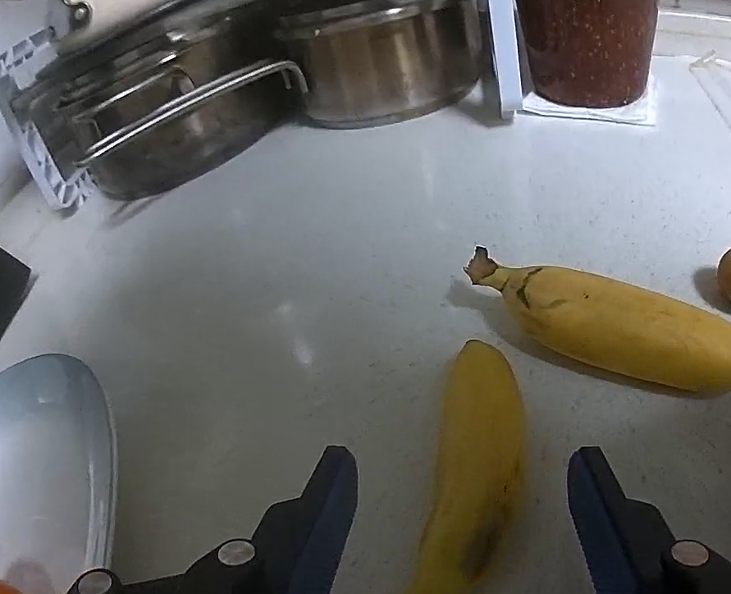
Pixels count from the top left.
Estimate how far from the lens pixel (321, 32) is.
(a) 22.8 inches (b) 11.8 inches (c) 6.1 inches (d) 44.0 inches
(b)
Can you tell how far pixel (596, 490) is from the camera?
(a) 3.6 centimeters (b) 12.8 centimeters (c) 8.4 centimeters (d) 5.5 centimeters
(c)
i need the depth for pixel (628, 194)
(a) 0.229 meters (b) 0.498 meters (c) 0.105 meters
(a)
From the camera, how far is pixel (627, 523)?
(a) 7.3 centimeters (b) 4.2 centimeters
(a)
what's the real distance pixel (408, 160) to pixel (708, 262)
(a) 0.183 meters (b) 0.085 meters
(a)
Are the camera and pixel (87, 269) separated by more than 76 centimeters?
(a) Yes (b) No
(b)
